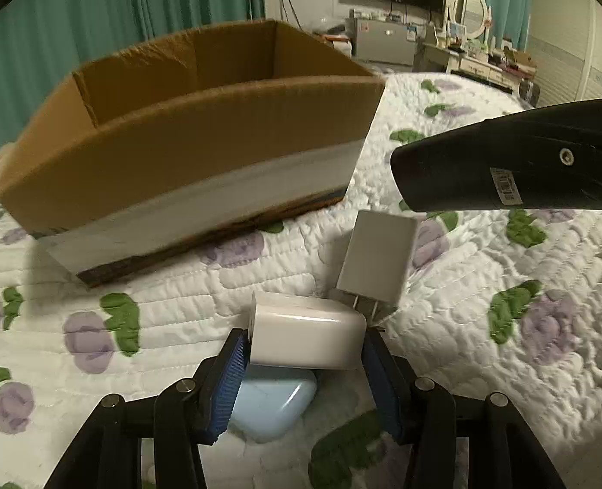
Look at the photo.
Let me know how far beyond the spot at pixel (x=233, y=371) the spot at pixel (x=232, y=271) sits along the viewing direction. 2.8 inches
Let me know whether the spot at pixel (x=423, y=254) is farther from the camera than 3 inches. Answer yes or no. yes
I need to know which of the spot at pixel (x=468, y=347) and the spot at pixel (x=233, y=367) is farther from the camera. the spot at pixel (x=468, y=347)
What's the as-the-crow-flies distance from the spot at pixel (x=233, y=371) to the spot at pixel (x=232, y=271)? 3.1 inches
